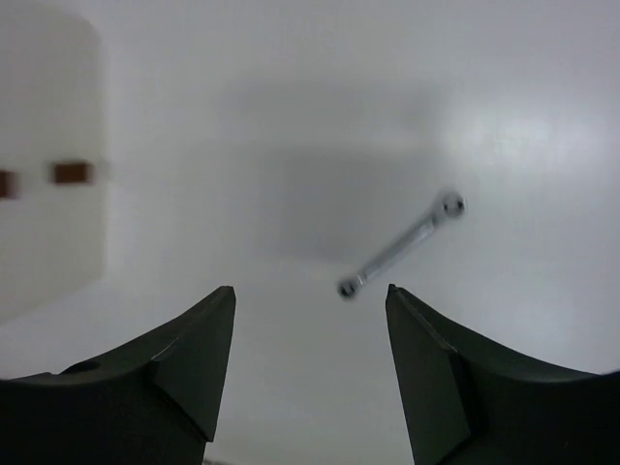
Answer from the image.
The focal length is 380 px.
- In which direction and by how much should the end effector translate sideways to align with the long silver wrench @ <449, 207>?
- 11.4 centimeters to the right
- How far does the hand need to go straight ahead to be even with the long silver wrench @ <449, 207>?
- around 14.3 centimeters
